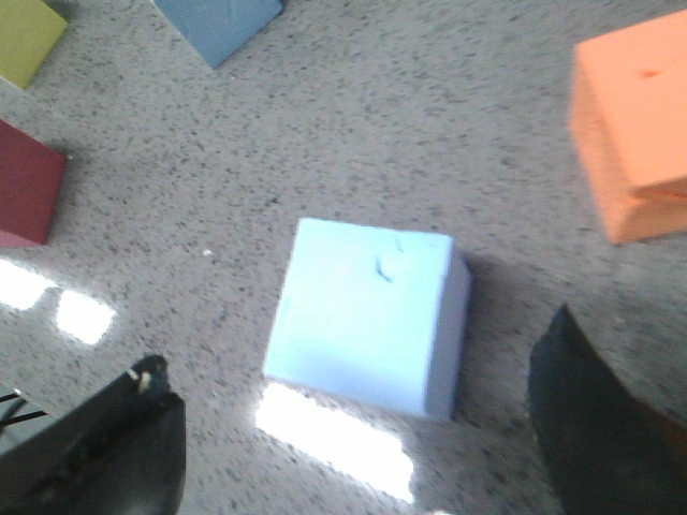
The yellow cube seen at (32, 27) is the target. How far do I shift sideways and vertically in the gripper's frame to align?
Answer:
left by 221 millimetres / up by 83 millimetres
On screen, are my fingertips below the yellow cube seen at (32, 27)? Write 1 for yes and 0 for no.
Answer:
1
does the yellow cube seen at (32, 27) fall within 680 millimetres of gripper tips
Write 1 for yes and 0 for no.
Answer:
1
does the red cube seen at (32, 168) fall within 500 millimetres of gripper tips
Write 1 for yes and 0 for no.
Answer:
1
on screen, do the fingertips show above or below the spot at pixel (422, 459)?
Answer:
above
